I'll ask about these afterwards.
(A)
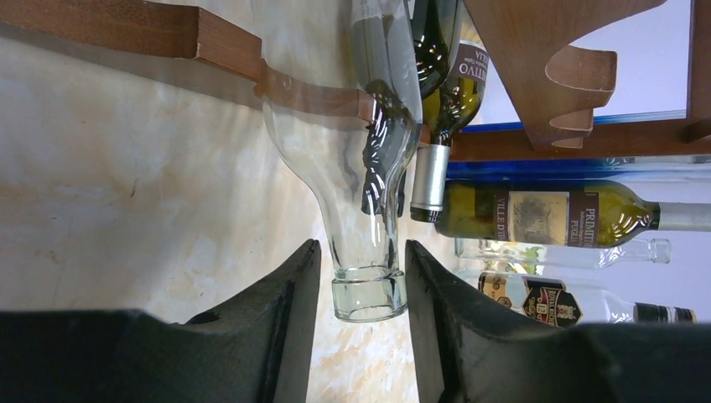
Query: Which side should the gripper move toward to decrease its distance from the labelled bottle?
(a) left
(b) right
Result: (b) right
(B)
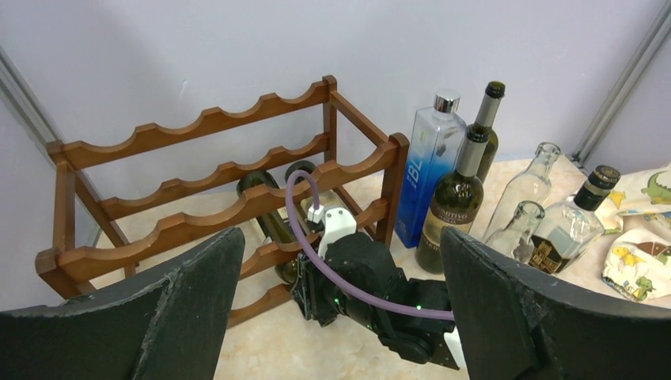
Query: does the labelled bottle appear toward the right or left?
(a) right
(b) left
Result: (a) right
